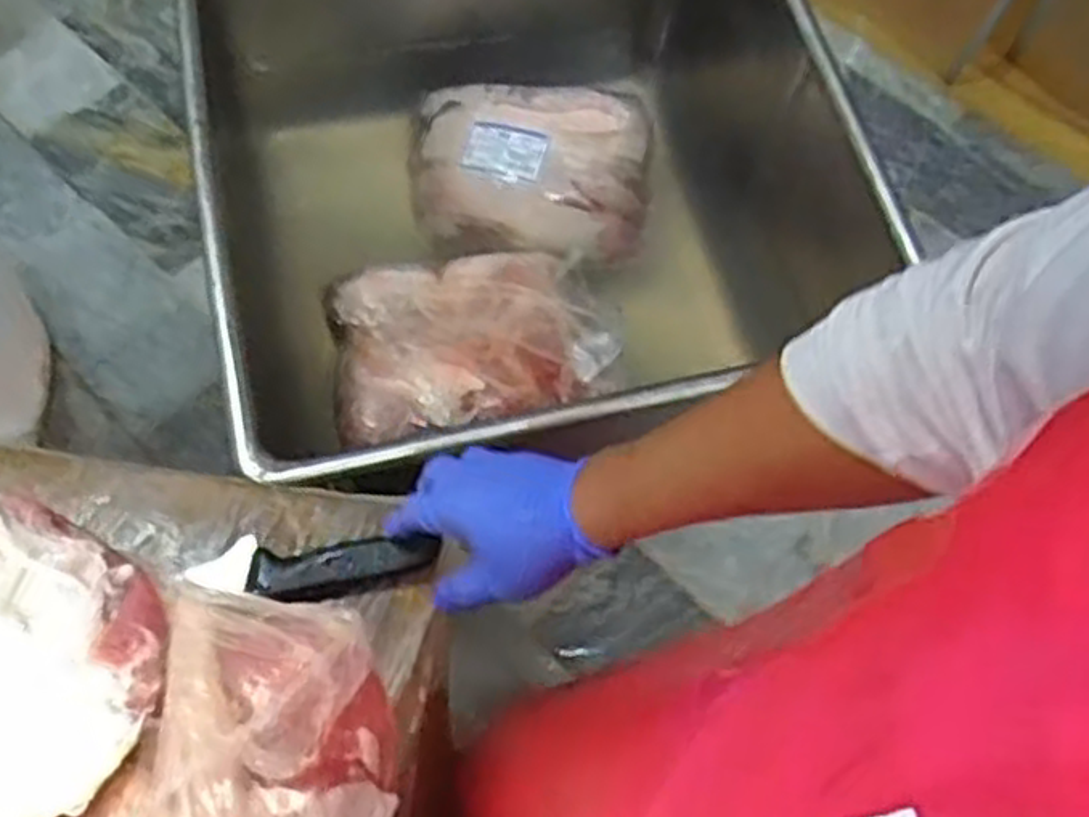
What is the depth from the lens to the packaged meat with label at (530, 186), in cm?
139.8
